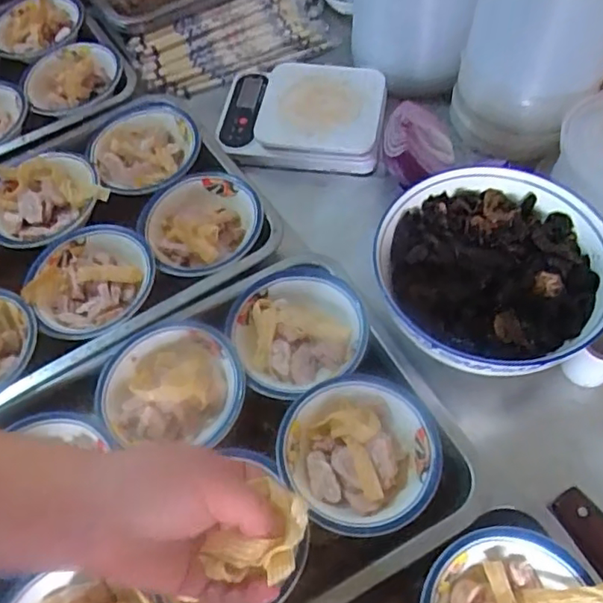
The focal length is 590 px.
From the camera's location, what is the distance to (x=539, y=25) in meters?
0.55

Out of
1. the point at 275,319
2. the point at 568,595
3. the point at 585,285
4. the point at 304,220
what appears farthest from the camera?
the point at 304,220

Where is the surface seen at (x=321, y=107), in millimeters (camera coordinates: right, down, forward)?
(23, -230, 701)

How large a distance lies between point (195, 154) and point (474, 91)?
0.31 m

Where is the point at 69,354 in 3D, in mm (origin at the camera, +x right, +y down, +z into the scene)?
(-206, 47, 528)

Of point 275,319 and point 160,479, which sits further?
point 275,319

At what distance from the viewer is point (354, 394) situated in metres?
0.50

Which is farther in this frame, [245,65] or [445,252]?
[245,65]

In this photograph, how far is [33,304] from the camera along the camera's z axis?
558 mm

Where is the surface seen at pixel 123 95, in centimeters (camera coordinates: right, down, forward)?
(-21.0, -24.3, 70.5)

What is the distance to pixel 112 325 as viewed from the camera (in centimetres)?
54.9

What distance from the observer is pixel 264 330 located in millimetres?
555

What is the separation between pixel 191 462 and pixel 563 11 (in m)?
0.51

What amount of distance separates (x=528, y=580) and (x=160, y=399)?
324mm

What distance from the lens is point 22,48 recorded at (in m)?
0.78

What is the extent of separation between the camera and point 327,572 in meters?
0.47

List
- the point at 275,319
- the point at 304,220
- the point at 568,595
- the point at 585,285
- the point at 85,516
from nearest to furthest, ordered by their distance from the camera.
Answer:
the point at 85,516 → the point at 568,595 → the point at 585,285 → the point at 275,319 → the point at 304,220

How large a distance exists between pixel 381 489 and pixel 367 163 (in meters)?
0.37

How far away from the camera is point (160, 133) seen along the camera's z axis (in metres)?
0.69

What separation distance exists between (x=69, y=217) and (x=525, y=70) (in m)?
0.50

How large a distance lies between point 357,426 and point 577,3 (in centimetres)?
42.6

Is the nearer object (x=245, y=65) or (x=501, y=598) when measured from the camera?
(x=501, y=598)

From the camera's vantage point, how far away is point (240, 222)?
0.64 metres
